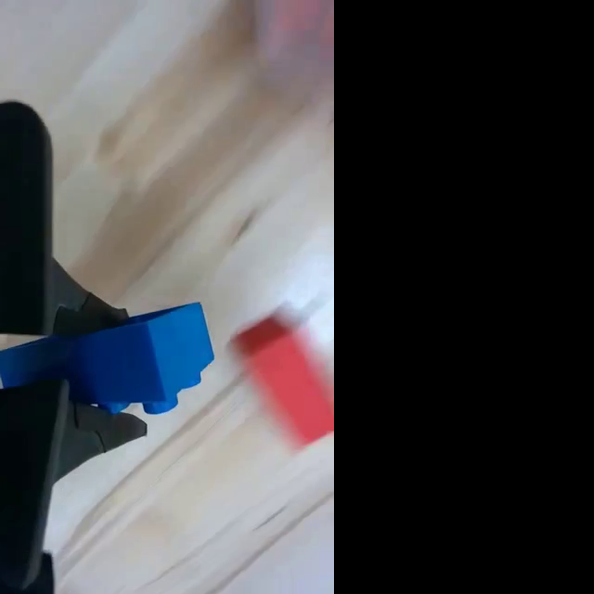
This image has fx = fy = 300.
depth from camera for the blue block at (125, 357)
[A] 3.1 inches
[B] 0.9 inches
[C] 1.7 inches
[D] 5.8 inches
[A] 3.1 inches
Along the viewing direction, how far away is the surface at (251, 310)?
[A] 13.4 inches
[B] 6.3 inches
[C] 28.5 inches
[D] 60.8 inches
[B] 6.3 inches
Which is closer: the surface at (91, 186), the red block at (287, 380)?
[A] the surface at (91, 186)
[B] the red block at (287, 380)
[B] the red block at (287, 380)
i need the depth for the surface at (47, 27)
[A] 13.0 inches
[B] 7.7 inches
[B] 7.7 inches
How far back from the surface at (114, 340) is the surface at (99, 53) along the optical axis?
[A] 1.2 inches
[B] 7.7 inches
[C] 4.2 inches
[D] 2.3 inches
[C] 4.2 inches
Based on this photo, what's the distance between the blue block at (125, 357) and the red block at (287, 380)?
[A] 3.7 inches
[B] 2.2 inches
[A] 3.7 inches
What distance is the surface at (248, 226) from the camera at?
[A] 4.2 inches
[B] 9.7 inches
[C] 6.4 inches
[C] 6.4 inches
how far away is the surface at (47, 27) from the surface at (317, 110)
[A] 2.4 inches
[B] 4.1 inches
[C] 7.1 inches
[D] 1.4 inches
[C] 7.1 inches
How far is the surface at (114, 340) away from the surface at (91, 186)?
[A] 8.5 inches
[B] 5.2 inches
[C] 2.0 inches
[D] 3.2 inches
[B] 5.2 inches
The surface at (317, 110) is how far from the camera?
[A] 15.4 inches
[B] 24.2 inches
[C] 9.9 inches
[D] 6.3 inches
[D] 6.3 inches
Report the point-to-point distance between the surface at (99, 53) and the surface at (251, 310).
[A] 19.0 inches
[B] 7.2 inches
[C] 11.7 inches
[B] 7.2 inches
